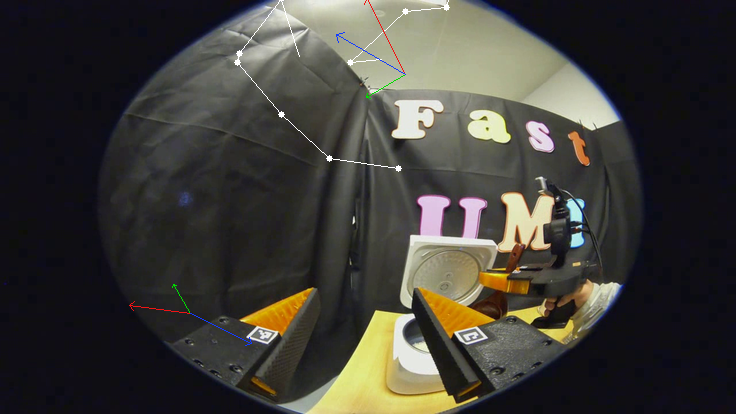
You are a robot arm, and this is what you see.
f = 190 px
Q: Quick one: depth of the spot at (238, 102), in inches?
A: 9.9 inches
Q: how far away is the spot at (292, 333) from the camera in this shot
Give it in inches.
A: 2.9 inches
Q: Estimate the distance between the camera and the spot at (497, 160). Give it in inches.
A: 27.8 inches
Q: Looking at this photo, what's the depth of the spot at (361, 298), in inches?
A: 31.6 inches
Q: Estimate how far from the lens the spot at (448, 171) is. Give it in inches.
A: 31.5 inches
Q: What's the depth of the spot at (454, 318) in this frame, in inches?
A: 3.4 inches
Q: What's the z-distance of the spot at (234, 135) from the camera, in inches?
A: 10.9 inches
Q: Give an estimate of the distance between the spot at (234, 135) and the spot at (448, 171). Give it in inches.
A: 33.2 inches
